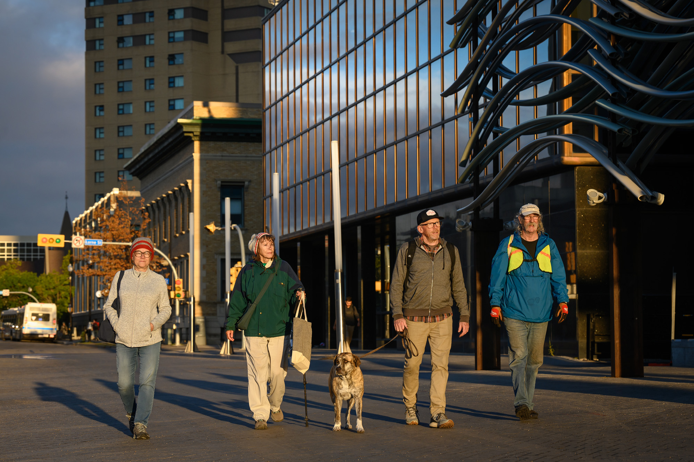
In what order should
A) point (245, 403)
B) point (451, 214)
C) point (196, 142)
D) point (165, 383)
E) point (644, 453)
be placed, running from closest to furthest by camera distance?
point (644, 453), point (245, 403), point (165, 383), point (451, 214), point (196, 142)

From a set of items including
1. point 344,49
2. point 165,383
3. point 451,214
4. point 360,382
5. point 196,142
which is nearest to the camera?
point 360,382

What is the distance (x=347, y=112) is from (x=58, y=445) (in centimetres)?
3032

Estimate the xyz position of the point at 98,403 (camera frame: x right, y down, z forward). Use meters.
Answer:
(-3.59, 2.49, 13.62)

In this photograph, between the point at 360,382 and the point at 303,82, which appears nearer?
the point at 360,382

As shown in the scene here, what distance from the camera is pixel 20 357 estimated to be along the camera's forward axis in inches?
1345

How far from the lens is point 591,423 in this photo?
9562mm

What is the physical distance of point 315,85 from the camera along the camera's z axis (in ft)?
137

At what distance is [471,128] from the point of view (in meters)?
27.9

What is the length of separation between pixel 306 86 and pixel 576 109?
2565cm

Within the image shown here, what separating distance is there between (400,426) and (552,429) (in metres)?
1.57

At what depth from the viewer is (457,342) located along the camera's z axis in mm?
30141

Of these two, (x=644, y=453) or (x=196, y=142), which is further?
(x=196, y=142)

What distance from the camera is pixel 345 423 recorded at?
1032 cm

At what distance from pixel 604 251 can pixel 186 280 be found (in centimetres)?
4079

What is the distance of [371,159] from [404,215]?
280 centimetres

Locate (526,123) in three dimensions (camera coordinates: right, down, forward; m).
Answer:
(3.36, -2.00, 17.64)

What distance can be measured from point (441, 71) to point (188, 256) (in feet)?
109

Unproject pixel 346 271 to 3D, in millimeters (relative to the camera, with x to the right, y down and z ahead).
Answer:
(-40, 1908, 43969)

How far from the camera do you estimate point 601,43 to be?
15.1 metres

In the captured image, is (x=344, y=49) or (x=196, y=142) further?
(x=196, y=142)

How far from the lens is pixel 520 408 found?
9758 millimetres

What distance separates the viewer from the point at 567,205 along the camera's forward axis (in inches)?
959
